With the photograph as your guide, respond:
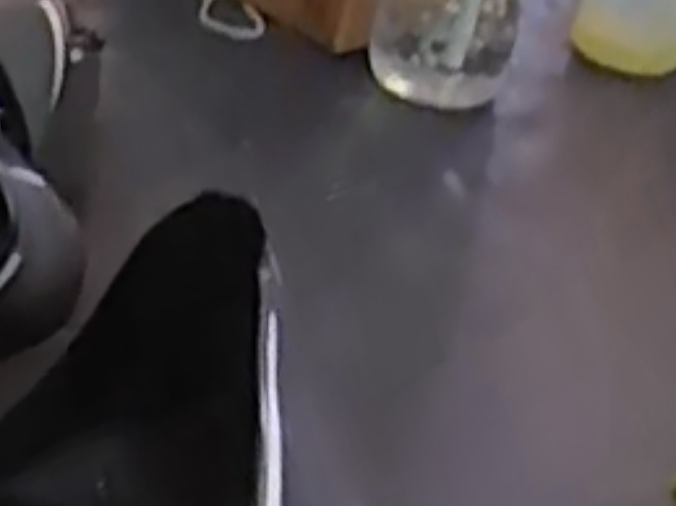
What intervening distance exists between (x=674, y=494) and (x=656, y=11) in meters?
0.433

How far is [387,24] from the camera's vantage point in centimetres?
84.0

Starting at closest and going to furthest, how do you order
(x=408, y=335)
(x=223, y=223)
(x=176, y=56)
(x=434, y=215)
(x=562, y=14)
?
(x=223, y=223)
(x=408, y=335)
(x=434, y=215)
(x=176, y=56)
(x=562, y=14)

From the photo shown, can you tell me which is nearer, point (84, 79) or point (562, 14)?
point (84, 79)

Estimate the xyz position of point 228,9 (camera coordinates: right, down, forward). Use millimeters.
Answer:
(-65, -146, 899)

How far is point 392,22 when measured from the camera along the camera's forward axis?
2.735ft

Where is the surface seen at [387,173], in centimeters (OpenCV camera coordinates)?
(2.5, -4.0, 76.2)

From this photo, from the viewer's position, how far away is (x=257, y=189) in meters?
0.732

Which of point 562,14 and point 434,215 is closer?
point 434,215

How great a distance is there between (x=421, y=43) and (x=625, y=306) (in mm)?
218

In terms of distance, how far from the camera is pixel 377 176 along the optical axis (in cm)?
75.7

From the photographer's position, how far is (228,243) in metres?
0.527

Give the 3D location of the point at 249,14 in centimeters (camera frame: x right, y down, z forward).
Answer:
(-5.2, -14.2, 89.1)

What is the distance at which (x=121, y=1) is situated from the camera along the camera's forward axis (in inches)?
36.89

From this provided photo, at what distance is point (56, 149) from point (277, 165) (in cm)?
15.2

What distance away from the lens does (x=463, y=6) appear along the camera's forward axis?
808mm

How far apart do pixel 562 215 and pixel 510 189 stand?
0.032m

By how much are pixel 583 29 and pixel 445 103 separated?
0.128 meters

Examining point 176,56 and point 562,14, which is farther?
point 562,14

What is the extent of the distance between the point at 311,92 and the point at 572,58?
0.637 feet

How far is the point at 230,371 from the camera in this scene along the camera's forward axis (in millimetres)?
522

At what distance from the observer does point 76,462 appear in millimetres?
515

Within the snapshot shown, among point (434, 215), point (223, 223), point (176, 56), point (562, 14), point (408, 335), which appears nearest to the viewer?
point (223, 223)
